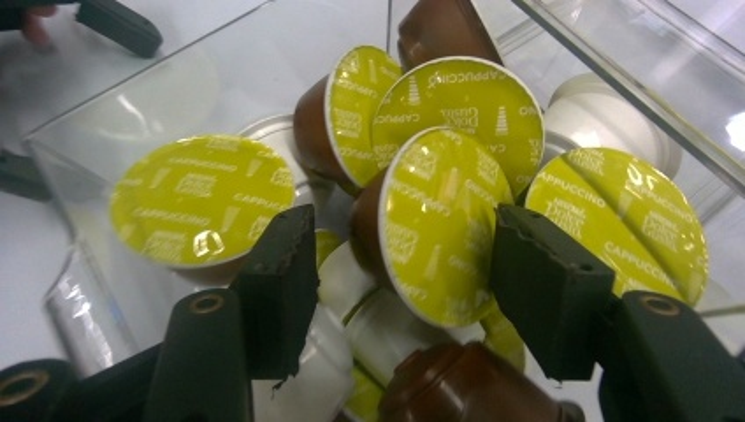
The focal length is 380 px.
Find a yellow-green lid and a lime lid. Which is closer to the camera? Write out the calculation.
Yellow-green lid: pixel (201, 196), depth ≈ 11.2 cm
Lime lid: pixel (445, 187), depth ≈ 9.1 cm
Compare the depths: 9.1 < 11.2
Answer: lime lid
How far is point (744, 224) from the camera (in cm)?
19.5
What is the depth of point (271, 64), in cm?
23.3
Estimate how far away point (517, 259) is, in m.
0.079
